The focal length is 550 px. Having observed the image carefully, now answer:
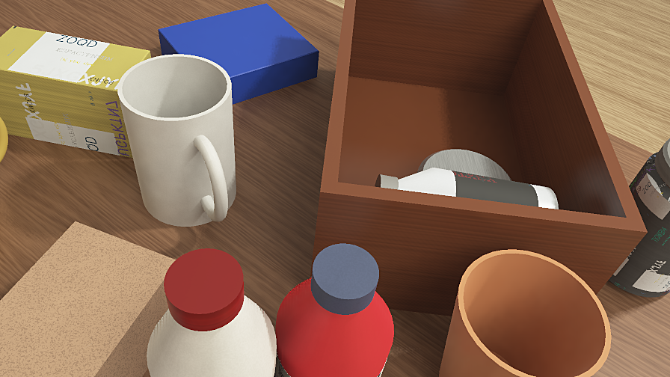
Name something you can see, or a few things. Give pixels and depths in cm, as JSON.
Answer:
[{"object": "mug", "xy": [181, 139], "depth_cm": 38.2}, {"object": "bottle", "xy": [335, 319], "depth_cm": 24.9}, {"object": "box", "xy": [247, 49], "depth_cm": 57.2}]

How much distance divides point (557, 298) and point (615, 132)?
1.759 m

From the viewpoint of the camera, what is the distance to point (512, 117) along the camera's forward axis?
0.576 meters

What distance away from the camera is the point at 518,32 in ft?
1.832

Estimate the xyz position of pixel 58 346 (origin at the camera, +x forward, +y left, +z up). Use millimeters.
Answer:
(307, 155, -89)

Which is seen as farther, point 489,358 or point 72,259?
point 72,259

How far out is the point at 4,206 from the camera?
44.6 centimetres

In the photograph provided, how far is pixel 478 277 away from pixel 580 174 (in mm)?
133

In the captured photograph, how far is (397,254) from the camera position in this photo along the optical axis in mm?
366

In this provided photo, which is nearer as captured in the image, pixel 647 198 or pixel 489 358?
pixel 489 358

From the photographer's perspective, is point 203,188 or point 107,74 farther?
point 107,74

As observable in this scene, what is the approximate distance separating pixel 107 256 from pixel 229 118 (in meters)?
0.129

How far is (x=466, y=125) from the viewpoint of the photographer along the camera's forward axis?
0.573 m

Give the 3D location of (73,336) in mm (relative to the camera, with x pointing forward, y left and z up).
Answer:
(312, 149, -84)

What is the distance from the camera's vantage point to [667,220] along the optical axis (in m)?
0.387

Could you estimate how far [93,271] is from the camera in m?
0.342

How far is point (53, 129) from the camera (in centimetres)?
48.7

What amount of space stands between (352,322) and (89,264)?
189 mm
